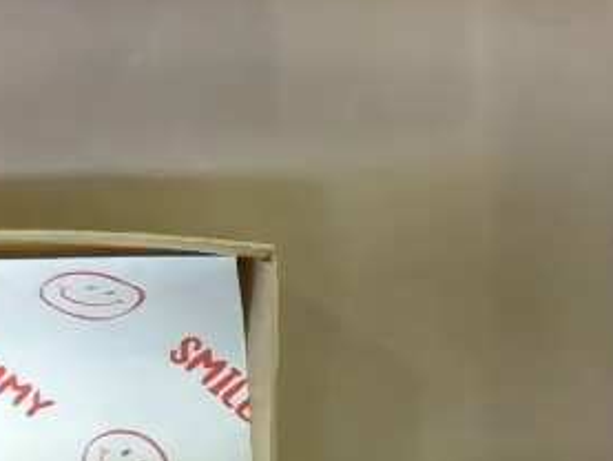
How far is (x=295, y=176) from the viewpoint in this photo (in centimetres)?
14.0

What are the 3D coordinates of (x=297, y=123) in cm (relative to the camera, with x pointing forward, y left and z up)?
(13.7, 0.1, 1.8)

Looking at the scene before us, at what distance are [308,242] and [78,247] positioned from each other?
0.133ft

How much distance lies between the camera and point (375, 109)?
0.136m

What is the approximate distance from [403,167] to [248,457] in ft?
0.204

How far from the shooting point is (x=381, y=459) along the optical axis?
0.155 metres

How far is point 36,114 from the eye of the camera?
0.450 feet

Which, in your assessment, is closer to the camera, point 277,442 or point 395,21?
point 395,21

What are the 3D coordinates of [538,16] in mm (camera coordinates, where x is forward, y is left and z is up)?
(131, -39, 37)

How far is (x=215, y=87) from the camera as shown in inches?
5.34

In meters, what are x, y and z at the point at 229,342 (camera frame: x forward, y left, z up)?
(0.140, 0.014, -0.020)

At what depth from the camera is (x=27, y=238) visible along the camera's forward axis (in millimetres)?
138

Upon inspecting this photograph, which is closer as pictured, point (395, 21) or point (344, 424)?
point (395, 21)

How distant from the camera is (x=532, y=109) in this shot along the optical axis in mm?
135

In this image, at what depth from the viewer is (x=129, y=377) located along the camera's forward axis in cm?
14.3

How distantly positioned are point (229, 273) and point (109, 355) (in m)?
0.028

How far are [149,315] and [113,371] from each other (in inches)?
0.55

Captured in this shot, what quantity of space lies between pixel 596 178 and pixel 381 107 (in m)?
0.040

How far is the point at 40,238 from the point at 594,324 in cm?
10.3

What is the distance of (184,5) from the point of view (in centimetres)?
13.2

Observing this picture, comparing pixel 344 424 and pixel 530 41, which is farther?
pixel 344 424
